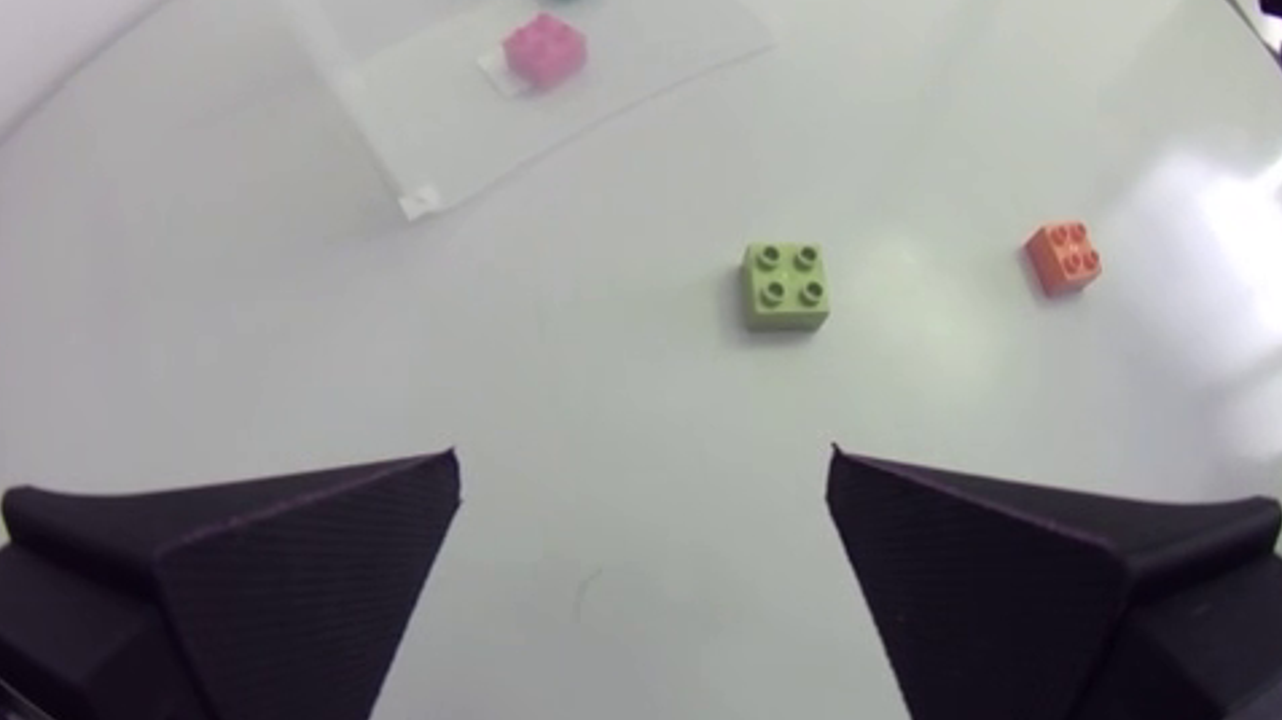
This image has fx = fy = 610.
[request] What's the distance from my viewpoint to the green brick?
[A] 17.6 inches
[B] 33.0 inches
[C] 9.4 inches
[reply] C
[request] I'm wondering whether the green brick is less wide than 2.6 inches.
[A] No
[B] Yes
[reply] B
